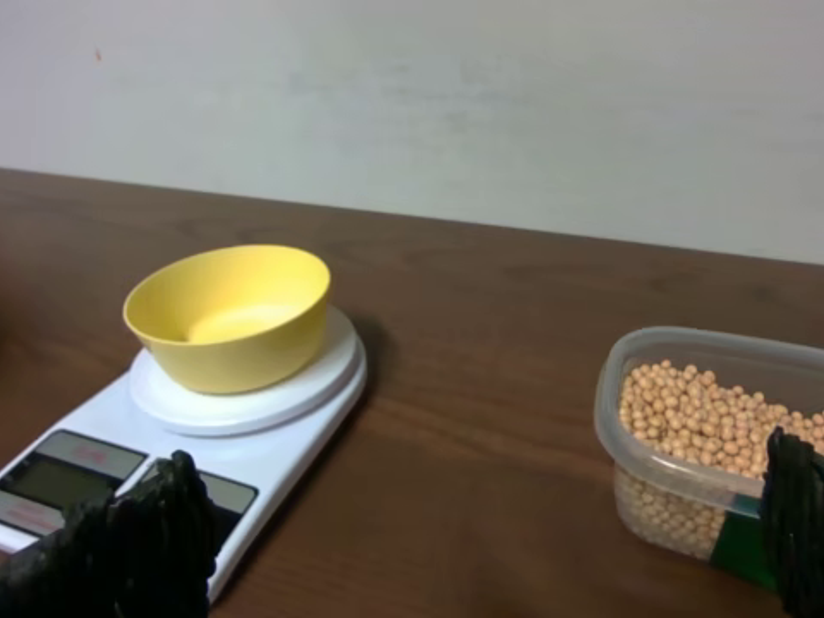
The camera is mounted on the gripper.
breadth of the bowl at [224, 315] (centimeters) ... 10.9
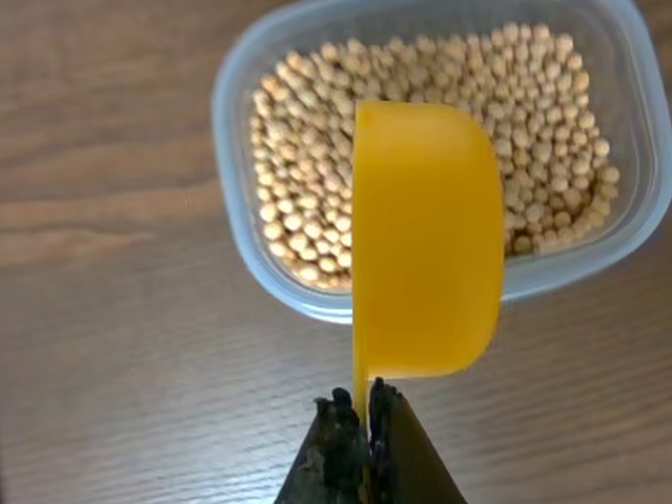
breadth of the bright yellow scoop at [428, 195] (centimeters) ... 2.7
